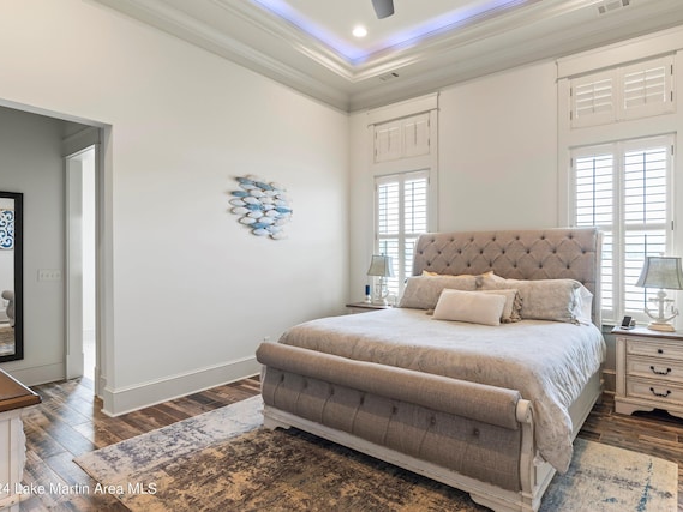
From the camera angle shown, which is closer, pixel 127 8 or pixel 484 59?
pixel 127 8

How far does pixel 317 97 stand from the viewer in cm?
528

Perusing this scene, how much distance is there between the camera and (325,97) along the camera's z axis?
538 cm

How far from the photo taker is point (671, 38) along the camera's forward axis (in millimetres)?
3431

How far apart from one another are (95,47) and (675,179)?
15.9 feet

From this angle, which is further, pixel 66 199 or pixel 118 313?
pixel 66 199

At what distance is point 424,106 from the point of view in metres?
4.94

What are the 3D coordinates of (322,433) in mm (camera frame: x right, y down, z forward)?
(-125, 1169, 2685)

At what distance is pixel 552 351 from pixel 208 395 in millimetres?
2956

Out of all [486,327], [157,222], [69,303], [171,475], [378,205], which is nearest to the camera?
[171,475]

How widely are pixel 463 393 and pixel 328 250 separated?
3561 millimetres

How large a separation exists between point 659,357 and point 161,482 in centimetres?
360

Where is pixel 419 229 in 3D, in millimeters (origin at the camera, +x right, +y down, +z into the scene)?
(975, -330, 5057)

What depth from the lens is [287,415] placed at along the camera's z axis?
2.90 meters

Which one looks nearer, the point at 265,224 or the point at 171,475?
the point at 171,475

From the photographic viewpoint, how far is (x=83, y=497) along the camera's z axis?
221 cm

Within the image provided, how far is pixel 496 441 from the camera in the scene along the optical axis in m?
1.92

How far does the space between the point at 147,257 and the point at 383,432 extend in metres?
2.45

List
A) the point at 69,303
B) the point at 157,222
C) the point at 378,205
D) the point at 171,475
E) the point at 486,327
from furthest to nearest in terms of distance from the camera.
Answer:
the point at 378,205 > the point at 69,303 > the point at 157,222 > the point at 486,327 > the point at 171,475

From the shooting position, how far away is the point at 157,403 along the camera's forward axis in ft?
11.7

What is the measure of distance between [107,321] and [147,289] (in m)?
0.38

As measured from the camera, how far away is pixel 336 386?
8.48 ft

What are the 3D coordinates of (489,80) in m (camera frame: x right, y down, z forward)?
(1.62, -1.92, 4.44)
